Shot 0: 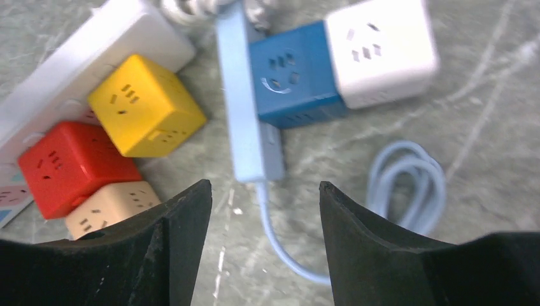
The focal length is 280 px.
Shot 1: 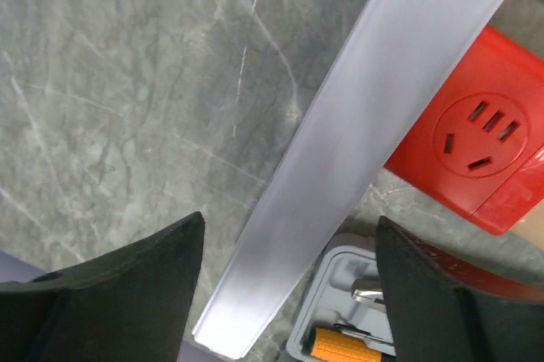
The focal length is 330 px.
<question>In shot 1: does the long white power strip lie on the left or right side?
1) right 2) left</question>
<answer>1)</answer>
